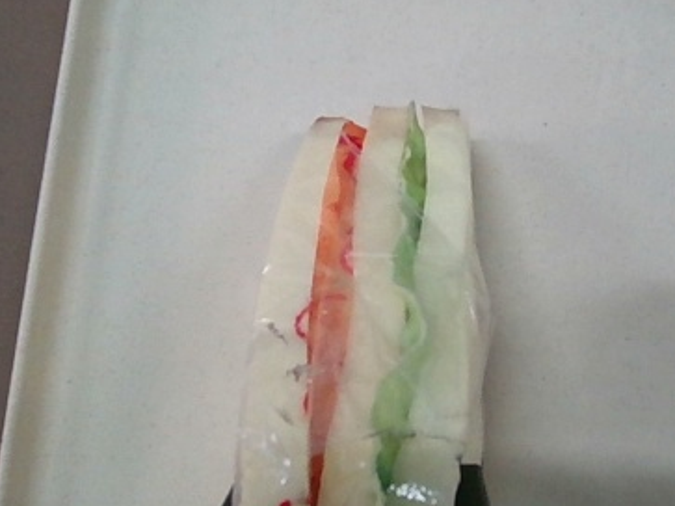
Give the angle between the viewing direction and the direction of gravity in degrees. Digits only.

12

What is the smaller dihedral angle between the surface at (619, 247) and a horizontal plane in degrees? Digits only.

0

